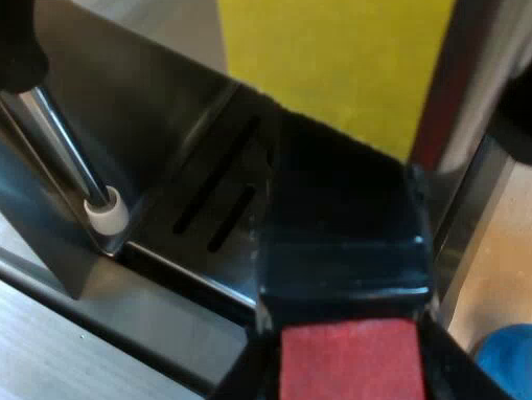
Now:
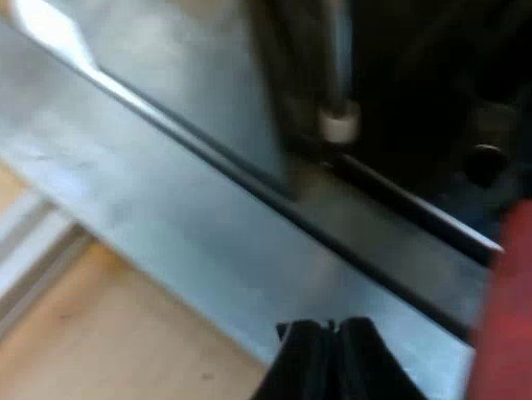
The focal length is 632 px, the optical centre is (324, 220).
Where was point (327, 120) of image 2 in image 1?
[102, 211]
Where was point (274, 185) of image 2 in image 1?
[56, 284]
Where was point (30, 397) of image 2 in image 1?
out of view
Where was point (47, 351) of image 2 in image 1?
out of view
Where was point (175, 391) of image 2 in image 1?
out of view
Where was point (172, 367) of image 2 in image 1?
out of view
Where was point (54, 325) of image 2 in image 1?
out of view
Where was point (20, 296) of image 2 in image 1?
out of view
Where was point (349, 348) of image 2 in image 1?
on the gripper
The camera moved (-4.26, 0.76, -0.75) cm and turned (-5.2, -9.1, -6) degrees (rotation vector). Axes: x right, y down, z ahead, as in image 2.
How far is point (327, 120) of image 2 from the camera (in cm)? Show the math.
Same point in image 1: (102, 211)
Lens distortion: small
With the camera's turn undone = (102, 211) rotated by (5.2, 9.1, 6) degrees = (213, 138)
Shift in x = 213 - 327 = -114 px
Pixels from centre = 213 - 324 = -111 px
Depth = (focal length * move right - pixels from centre * move ahead) / shift = (632 * (-4.26) - (-111) * (-0.75)) / (-114) = (-2692.32 - 83.25) / (-114) = -2775.57 / (-114) = 24.3 cm
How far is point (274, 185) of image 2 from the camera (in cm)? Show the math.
Same point in image 1: (56, 284)
Lens distortion: small
With the camera's turn undone = (56, 284) rotated by (5.2, 9.1, 6) degrees = (166, 203)
Shift in x = 166 - 274 = -108 px
Pixels from centre = 166 - 324 = -158 px
Depth = (focal length * move right - pixels from centre * move ahead) / shift = (632 * (-4.26) - (-158) * (-0.75)) / (-108) = (-2692.32 - 118.5) / (-108) = -2810.82 / (-108) = 26.0 cm
